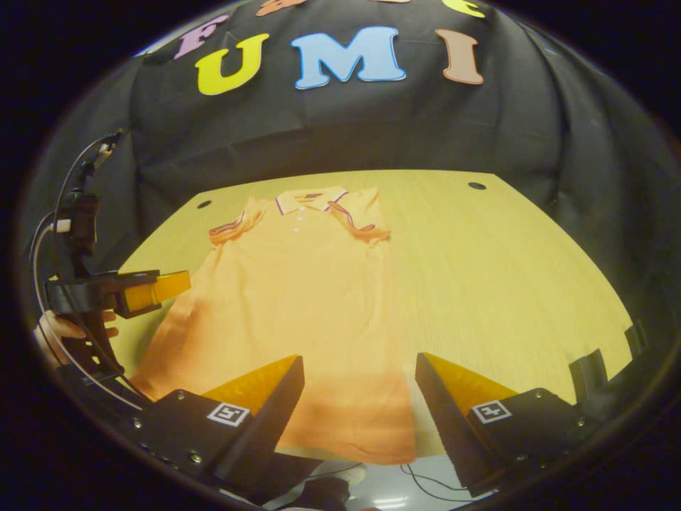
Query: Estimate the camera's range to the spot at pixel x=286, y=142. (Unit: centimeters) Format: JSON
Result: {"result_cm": 62.6}
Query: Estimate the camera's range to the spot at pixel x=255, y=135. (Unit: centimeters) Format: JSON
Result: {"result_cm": 61.2}
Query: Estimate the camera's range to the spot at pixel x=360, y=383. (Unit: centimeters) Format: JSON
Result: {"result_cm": 19.4}
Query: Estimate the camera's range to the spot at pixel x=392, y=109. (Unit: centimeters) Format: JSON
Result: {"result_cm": 53.6}
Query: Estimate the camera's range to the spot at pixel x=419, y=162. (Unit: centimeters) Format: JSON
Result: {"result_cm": 63.8}
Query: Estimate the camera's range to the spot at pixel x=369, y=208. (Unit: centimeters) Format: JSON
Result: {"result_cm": 44.7}
